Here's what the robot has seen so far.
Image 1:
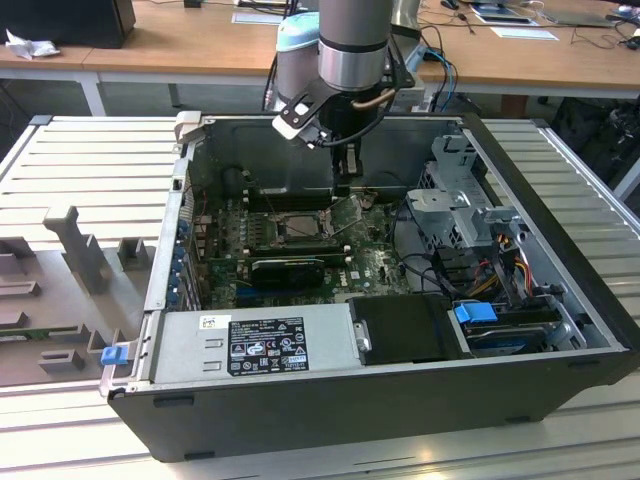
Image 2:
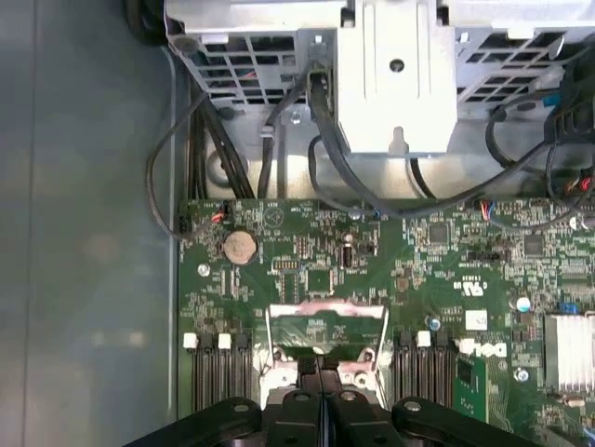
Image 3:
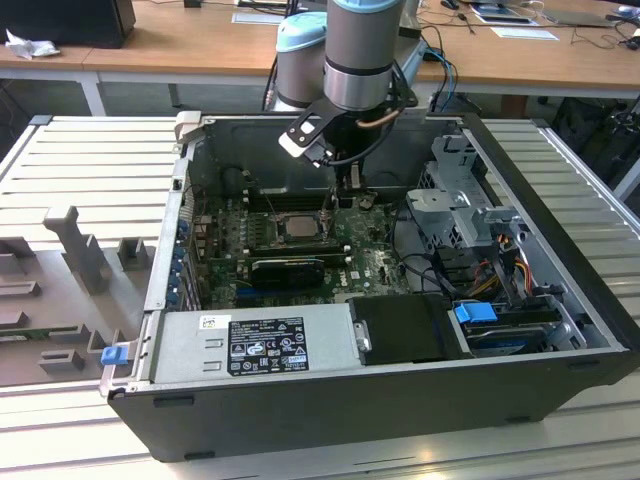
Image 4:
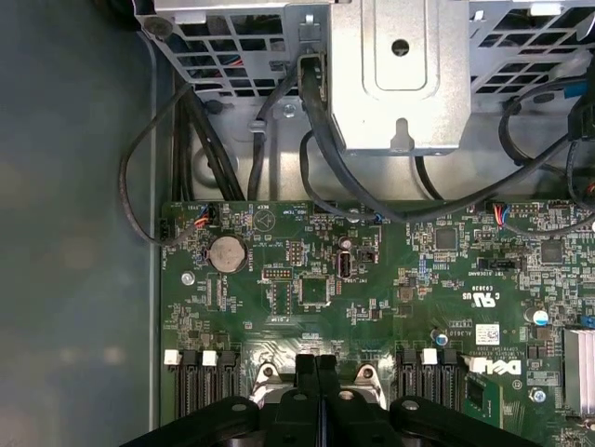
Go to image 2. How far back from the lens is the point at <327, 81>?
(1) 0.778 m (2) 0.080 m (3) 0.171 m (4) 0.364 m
3
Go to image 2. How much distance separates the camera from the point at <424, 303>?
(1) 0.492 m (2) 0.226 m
2
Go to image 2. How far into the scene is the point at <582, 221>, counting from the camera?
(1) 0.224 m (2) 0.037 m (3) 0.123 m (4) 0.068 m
1
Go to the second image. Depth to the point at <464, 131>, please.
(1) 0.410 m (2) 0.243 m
2
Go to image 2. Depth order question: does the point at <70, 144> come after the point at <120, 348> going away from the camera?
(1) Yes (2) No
2
